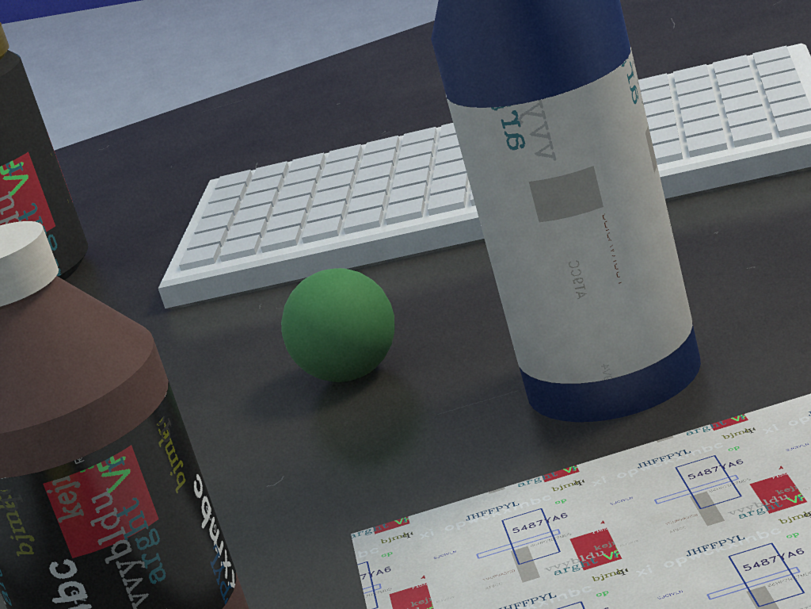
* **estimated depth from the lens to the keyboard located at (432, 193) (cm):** 81.1
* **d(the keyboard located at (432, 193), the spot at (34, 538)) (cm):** 34.2
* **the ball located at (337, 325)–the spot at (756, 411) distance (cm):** 16.1
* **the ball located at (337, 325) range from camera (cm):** 67.2
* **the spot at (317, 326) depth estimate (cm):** 67.3
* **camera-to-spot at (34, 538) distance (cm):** 51.0
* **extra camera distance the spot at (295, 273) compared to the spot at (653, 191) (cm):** 20.0
